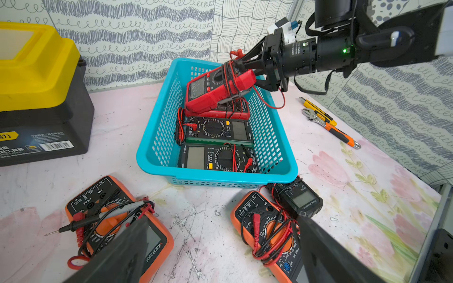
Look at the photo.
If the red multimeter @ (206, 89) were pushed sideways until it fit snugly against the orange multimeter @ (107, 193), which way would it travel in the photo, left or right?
left
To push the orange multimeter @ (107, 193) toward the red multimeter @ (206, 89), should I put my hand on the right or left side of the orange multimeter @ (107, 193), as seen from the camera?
left
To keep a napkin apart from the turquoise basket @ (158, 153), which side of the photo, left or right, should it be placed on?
right
